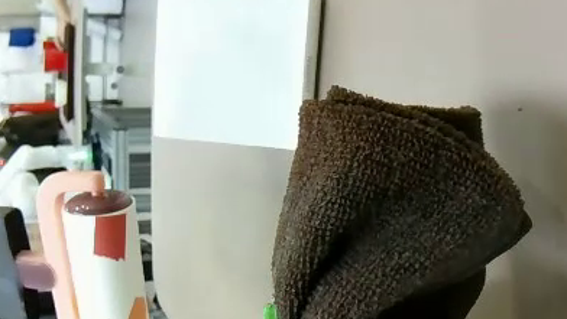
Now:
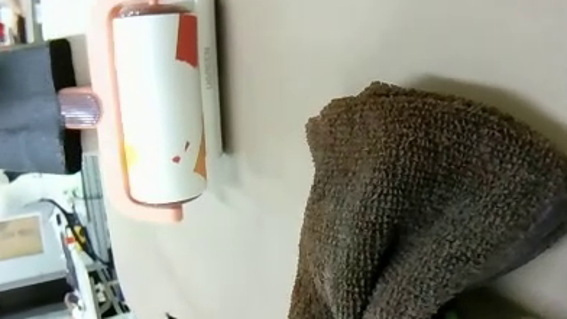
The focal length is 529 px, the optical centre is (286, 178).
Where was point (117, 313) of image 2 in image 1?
out of view
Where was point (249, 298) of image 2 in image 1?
hidden
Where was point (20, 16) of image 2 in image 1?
[70, 24]
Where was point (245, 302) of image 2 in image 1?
hidden
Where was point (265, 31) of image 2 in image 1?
[368, 46]
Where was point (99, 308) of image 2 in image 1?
out of view
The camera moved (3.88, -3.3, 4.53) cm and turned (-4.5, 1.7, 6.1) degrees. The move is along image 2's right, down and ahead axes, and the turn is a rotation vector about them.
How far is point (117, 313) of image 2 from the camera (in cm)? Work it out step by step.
Match in image 1: out of view, so can't triangulate
Estimated depth ≈ 217.0 cm
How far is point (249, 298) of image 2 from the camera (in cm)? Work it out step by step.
Match in image 1: hidden, so can't triangulate
Estimated depth ≈ 32.0 cm
